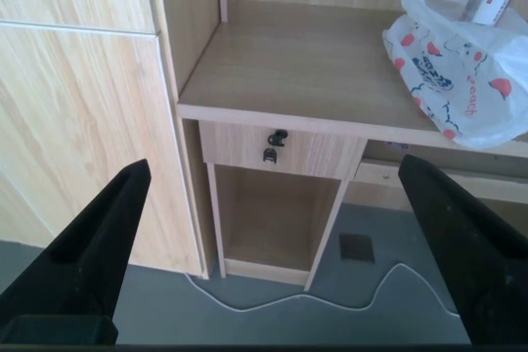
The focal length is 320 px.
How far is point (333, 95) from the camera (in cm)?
56.7
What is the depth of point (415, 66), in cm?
54.5
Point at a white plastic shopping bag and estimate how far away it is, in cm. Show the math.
Pixel: (476, 68)
Edges: (469, 22), (469, 147)
Size in the image = 147 - 22 = 125 px
Physical size: about 17.2 cm
Distance from the camera = focal length * physical size / size in the image = 320 * 17.2 / 125 = 44.0 cm
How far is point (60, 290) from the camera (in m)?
0.075
